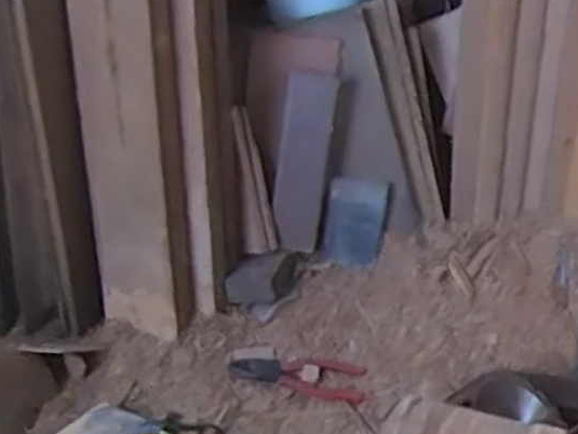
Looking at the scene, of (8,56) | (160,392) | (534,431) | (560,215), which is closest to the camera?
(534,431)

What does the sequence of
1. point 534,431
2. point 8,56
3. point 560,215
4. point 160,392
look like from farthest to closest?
point 560,215 → point 160,392 → point 8,56 → point 534,431

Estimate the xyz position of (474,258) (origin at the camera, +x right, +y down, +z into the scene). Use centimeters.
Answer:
(28.7, 6.4, 130.5)

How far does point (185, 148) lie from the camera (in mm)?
1236

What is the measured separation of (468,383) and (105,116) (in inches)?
24.40

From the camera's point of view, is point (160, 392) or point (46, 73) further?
point (160, 392)

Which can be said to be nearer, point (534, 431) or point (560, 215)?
point (534, 431)

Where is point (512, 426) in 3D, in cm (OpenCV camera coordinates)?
(14.2, 13.3, 53.3)

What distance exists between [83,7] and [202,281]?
415 millimetres

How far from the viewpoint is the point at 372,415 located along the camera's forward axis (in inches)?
46.01

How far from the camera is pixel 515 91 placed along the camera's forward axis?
126.0 cm

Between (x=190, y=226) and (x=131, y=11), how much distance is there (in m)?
0.310

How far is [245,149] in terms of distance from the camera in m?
1.282

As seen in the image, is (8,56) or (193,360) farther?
(193,360)

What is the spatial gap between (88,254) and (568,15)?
74.0cm

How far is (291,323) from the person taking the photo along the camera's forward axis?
1.239 metres

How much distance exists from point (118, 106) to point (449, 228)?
1.742 ft

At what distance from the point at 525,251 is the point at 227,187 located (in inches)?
18.45

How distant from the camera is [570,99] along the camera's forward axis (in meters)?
1.236

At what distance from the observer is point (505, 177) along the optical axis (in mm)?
1316

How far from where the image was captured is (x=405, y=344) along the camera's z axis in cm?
121.6

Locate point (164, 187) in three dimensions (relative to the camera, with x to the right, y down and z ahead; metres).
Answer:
(-0.172, -0.041, 1.206)

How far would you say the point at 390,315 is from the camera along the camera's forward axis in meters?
1.255
